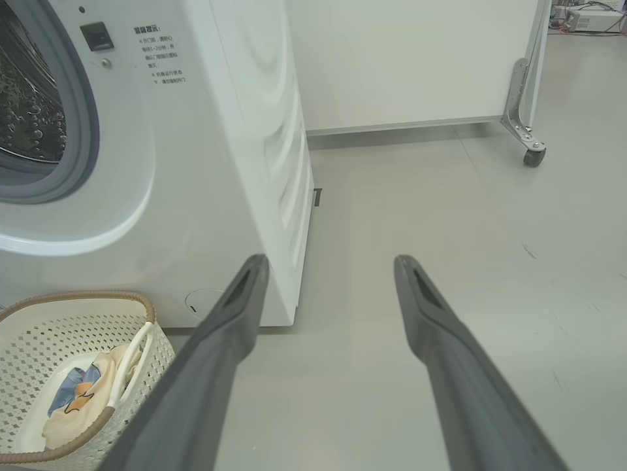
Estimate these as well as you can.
What is the depth value of the castor leg @ 528,140?
Answer:
0.879 meters from the camera.
How far is the spot at 437,214 from me, looking through this camera?
Answer:
Looks like 0.777 meters.
Could you estimate how far the spot at 33,63 is from the camera?
Answer:
Somewhere near 0.535 meters.
The spot at 173,211 is how far from the camera?
Answer:
Estimated at 0.382 meters.
which of the spot at 303,80 and the spot at 223,245 does the camera see from farther away
Answer:
The spot at 303,80, it's more distant.
The spot at 525,370 — depth?
Answer:
Its depth is about 0.455 meters.
The spot at 294,339 closer than 0.23 meters to the lens? Yes or no?
Answer:
No.
